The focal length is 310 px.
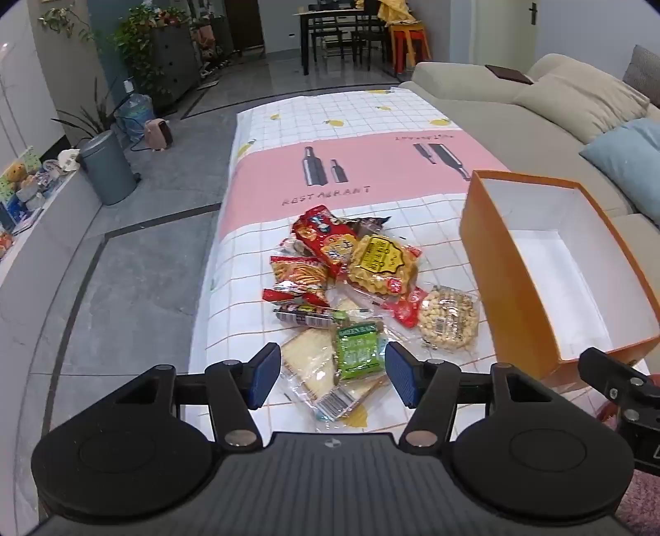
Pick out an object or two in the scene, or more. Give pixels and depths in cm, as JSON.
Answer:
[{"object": "green packet", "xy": [357, 351], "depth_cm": 28.5}, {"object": "empty orange box", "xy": [495, 268], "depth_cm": 33.0}, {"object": "grey bin", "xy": [105, 165], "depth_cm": 125.0}, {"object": "sandwich pack", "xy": [314, 371], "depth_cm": 30.7}, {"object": "yellow waffle bag", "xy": [382, 264], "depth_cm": 37.6}, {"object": "small heater", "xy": [159, 134], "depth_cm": 169.7}]

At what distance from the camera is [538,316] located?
236 millimetres

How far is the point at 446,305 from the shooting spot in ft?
1.145

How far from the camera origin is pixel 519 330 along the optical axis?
27.2 cm

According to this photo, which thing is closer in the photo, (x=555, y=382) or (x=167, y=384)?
(x=167, y=384)

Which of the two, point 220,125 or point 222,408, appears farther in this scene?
point 220,125

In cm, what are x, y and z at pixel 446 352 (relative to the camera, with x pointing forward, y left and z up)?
(33.2, -13.4, -9.1)

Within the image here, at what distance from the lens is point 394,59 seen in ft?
7.888

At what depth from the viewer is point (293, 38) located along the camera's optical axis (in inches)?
146.51

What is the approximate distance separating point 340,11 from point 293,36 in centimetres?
188.0

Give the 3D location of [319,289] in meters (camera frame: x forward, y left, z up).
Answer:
(0.367, 0.015, -0.018)

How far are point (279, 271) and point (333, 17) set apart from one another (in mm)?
4030

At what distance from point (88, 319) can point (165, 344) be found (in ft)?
1.435

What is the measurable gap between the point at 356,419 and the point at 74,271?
4.850 feet

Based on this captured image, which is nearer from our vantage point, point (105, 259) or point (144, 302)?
point (144, 302)

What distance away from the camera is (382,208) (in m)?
0.510

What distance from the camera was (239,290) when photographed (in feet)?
1.366

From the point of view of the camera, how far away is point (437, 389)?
81 mm
